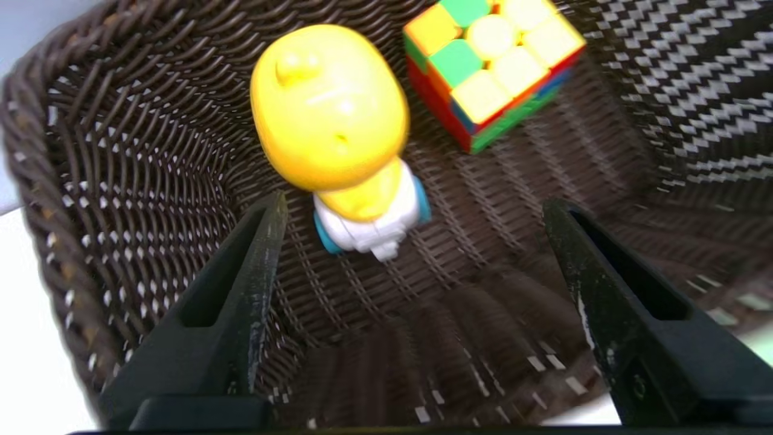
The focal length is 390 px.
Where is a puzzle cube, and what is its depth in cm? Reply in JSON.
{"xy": [492, 49], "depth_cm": 16.5}
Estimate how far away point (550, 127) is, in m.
0.220
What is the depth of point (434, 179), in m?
0.221
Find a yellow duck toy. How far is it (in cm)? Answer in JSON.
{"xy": [326, 91], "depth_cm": 10.9}
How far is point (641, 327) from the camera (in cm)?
8.0
